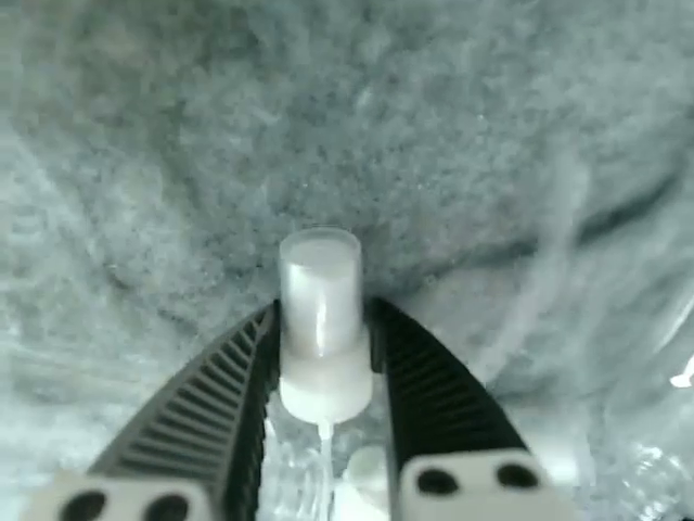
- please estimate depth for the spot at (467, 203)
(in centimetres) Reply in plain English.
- The z-distance from the camera to the spot at (467, 203) is 11.1 cm.
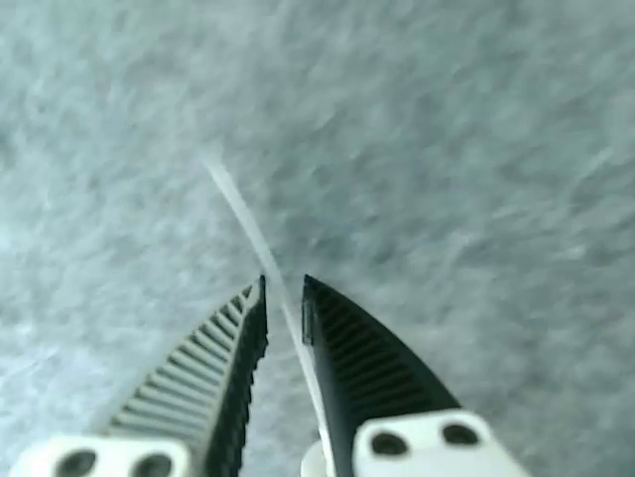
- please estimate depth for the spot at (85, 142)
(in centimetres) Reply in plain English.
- The z-distance from the camera to the spot at (85, 142) is 11.6 cm.
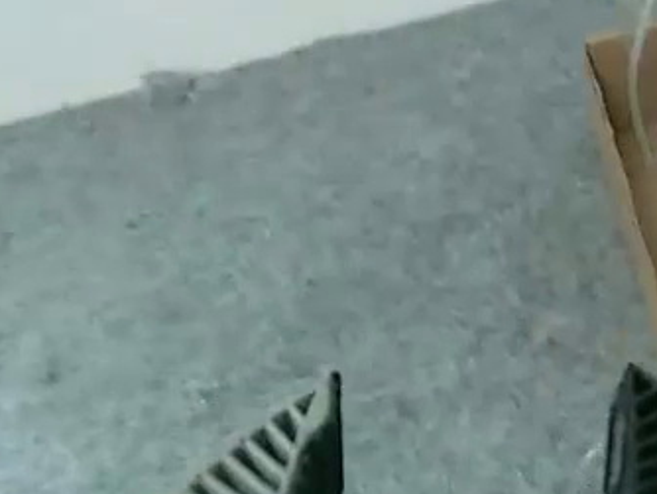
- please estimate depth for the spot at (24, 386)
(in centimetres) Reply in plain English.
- The z-distance from the camera to the spot at (24, 386) is 37.0 cm.
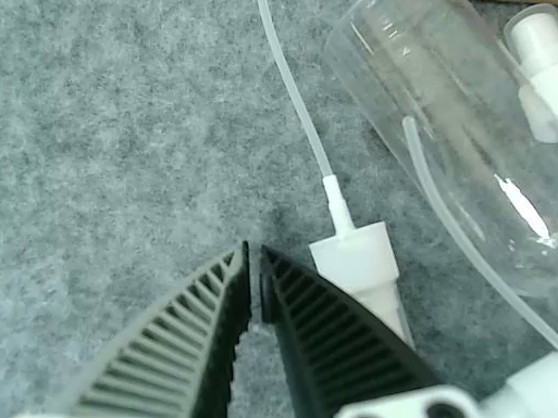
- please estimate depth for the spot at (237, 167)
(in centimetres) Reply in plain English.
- The z-distance from the camera to the spot at (237, 167) is 14.9 cm.
